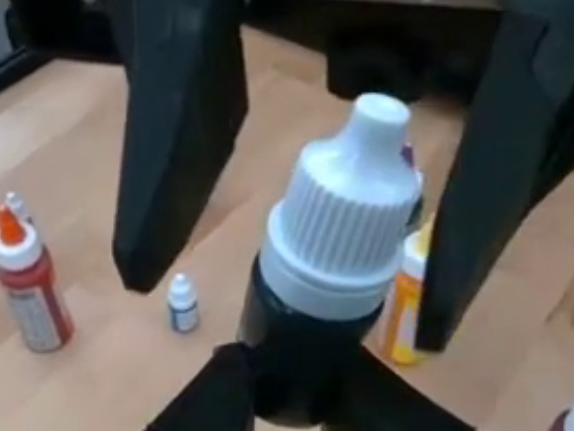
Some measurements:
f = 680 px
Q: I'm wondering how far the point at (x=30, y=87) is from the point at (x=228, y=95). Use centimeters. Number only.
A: 57.8
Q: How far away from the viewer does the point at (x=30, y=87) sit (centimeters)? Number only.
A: 65.4
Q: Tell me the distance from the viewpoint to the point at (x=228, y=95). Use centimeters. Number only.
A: 13.9
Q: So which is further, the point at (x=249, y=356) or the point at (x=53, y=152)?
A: point at (x=53, y=152)
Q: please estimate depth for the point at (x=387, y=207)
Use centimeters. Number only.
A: 8.0
